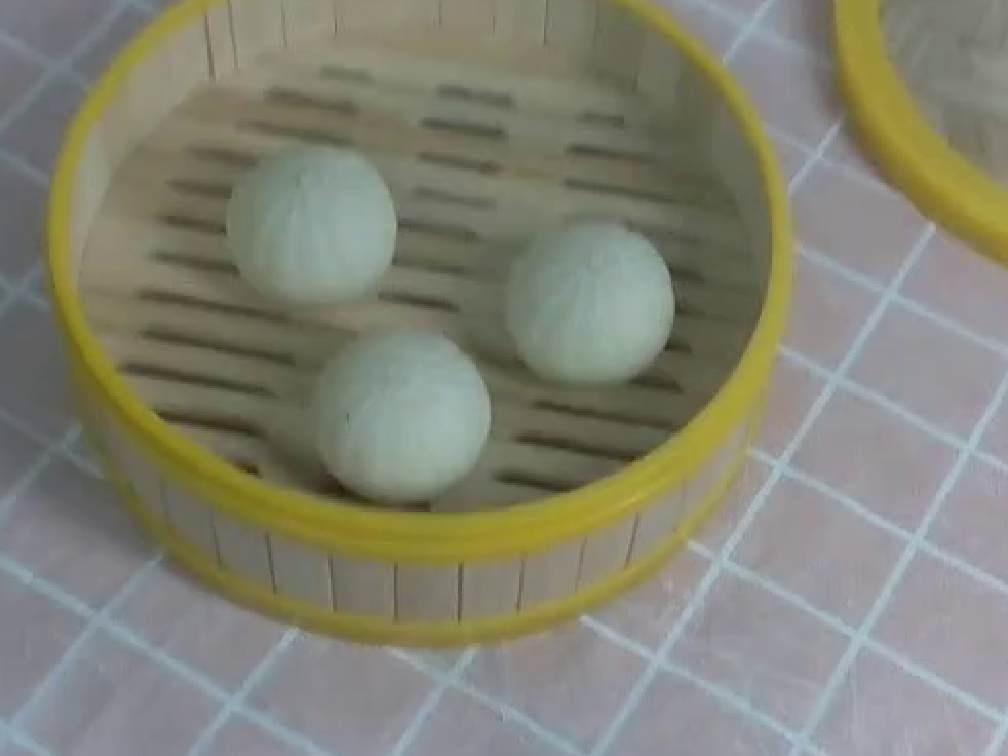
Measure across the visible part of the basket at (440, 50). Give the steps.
Physical size ≈ 21.2 cm
Opposite edges: (71, 362), (786, 213)
Size in pixels = √((786 − 71)² + (362 − 213)²) = 730 px
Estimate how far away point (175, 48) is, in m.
0.585
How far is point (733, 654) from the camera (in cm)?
55.7
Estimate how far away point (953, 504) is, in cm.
58.6
